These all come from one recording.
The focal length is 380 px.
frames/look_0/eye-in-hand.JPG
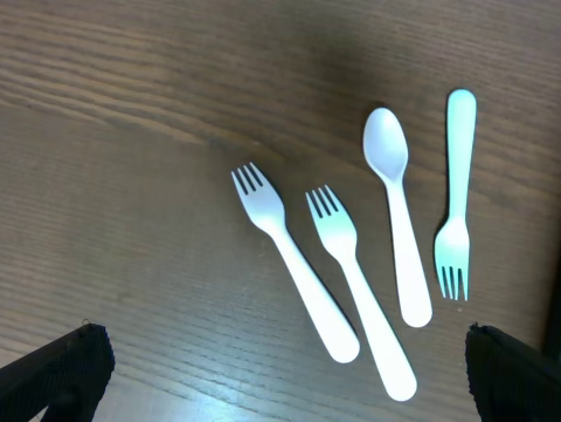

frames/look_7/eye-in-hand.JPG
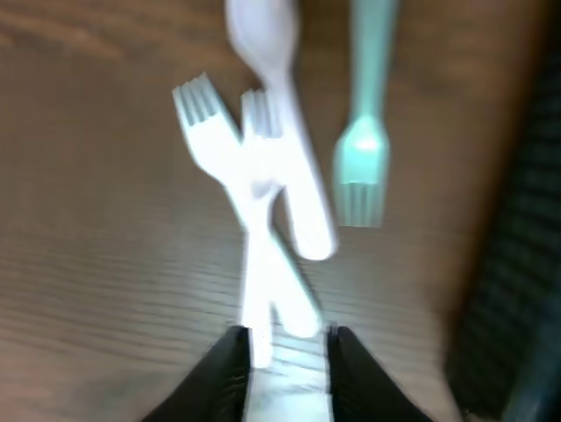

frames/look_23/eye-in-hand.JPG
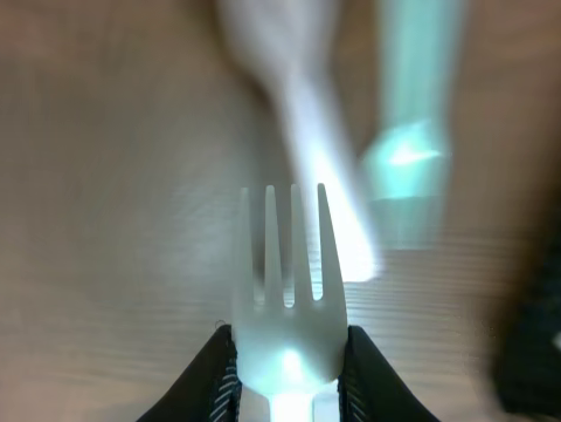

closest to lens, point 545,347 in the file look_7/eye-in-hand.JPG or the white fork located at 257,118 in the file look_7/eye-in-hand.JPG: Point 545,347 in the file look_7/eye-in-hand.JPG
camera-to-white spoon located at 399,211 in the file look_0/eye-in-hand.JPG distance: 0.28 meters
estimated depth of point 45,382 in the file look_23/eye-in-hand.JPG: 0.22 meters
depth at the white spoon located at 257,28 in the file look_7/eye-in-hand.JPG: 0.20 meters
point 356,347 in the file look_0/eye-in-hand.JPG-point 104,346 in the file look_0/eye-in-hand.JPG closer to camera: Point 104,346 in the file look_0/eye-in-hand.JPG
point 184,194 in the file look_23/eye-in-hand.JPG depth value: 0.18 meters
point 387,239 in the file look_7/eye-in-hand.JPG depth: 0.22 meters
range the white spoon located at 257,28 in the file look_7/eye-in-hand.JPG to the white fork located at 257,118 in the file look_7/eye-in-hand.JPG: 0.05 meters
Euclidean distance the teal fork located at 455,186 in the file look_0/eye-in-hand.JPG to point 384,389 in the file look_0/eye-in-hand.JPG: 0.16 meters
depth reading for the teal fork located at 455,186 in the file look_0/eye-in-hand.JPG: 0.28 meters
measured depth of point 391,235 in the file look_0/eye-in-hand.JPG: 0.28 meters
